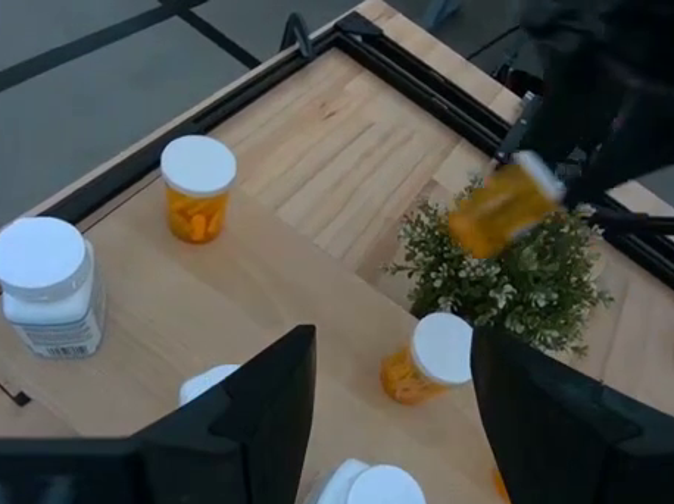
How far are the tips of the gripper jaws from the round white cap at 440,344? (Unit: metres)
0.184 metres in a straight line.
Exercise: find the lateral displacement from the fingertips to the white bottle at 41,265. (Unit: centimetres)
Probably 15.8 centimetres to the left.
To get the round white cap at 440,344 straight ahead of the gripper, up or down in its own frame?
The gripper should go down.
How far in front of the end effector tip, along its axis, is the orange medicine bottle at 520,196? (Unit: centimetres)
Looks like 19.5 centimetres.
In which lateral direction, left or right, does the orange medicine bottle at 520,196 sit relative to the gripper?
Right, that's it.
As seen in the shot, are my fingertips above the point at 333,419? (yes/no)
Yes.
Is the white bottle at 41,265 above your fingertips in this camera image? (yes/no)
Yes.
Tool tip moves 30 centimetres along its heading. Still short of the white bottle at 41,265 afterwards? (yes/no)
No.
